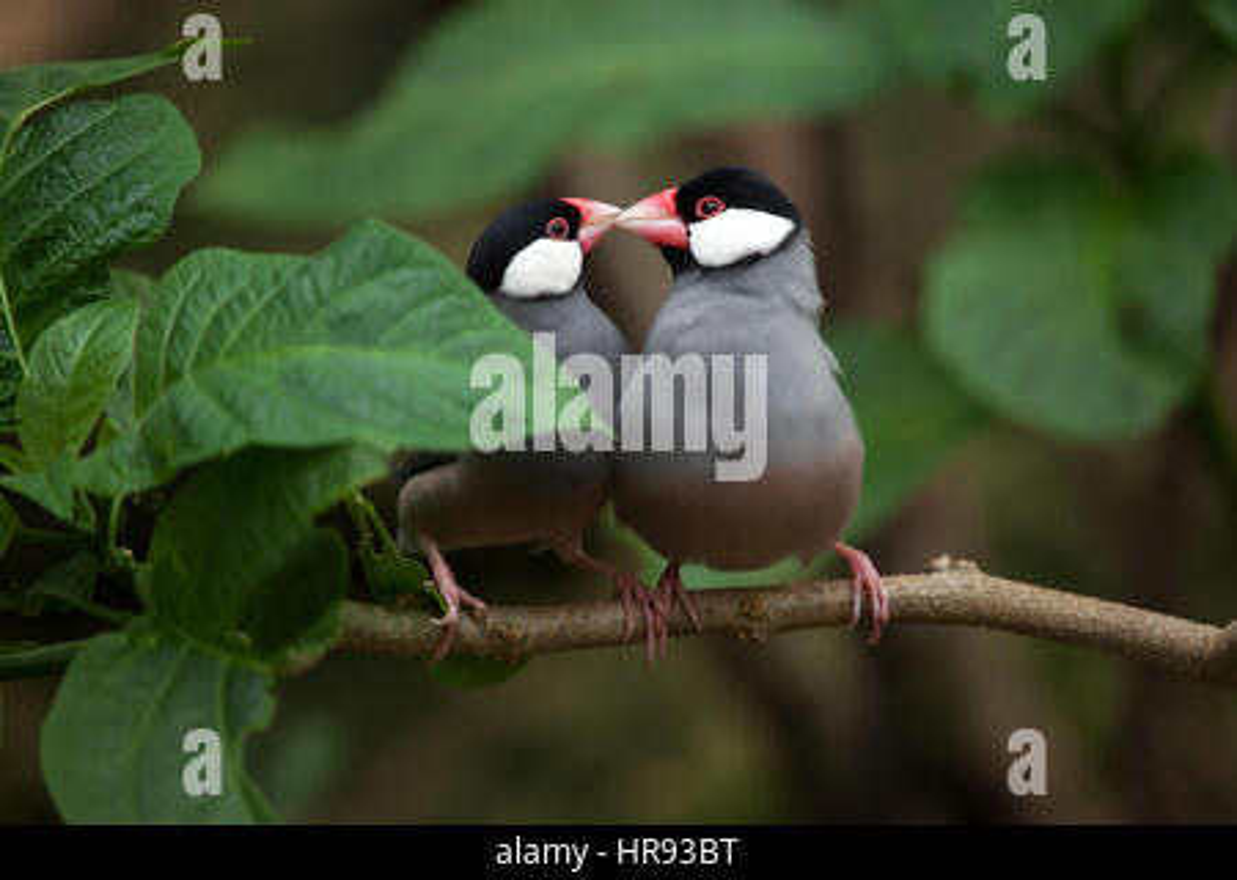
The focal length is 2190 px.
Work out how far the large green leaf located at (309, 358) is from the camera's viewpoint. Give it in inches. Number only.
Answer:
18.3
